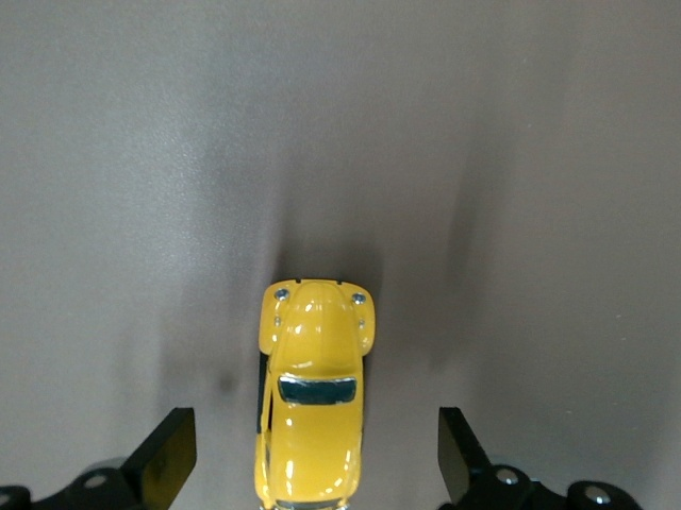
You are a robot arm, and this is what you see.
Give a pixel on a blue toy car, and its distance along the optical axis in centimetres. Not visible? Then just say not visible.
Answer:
not visible
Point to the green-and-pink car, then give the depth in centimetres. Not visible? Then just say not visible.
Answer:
not visible
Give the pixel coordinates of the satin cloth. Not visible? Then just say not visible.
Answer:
not visible
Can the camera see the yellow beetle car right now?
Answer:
yep
